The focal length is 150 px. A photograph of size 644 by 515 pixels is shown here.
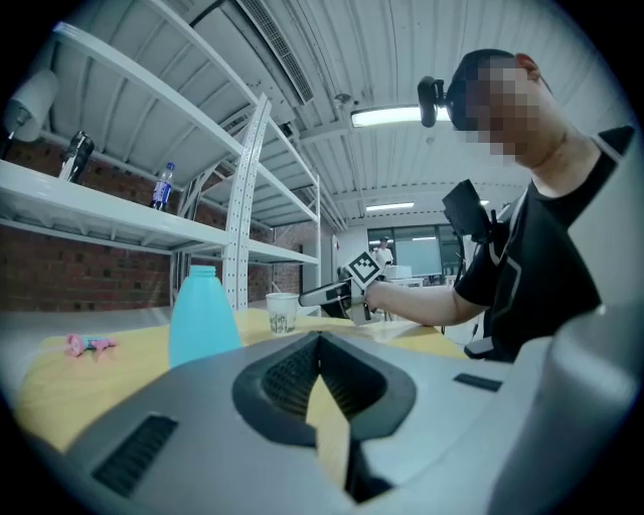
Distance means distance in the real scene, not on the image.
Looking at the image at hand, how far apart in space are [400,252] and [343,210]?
239.7 cm

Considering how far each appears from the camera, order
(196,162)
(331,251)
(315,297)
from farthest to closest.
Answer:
(331,251)
(196,162)
(315,297)

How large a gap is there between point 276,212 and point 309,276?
4.282ft

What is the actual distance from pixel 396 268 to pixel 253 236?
252.5cm

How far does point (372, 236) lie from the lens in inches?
202.52

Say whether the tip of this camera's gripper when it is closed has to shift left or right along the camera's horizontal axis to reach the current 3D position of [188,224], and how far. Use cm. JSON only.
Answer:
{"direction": "left", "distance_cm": 40.5}

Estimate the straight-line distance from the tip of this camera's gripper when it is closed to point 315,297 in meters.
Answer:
0.19

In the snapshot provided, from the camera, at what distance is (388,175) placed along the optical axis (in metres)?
2.80

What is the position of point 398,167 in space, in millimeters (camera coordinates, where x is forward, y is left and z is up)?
(2512, -1521, 1760)

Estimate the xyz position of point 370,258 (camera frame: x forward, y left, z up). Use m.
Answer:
(0.315, -0.107, -0.001)

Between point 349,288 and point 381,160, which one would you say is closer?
point 349,288

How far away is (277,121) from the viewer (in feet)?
4.32

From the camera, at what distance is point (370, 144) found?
79.50 inches

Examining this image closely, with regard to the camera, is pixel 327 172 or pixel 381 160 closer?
pixel 381 160

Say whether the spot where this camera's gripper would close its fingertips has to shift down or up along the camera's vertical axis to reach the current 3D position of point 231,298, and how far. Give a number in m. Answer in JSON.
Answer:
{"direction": "down", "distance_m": 0.101}

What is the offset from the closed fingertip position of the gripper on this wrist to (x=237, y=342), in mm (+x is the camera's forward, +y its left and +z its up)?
(18, 90, -31)

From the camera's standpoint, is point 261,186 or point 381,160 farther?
point 381,160

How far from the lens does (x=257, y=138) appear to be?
0.65 m

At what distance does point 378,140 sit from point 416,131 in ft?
1.92

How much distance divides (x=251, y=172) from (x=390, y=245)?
5.05 m

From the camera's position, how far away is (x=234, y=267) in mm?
546

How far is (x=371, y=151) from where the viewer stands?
2.17m

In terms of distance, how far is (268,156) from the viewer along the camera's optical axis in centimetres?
109.3

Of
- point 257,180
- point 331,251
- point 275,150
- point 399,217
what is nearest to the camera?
point 257,180

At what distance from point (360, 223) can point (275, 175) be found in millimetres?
4209

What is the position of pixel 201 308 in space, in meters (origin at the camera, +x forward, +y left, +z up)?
(0.108, 0.103, -0.044)

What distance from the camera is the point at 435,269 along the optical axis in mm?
4319
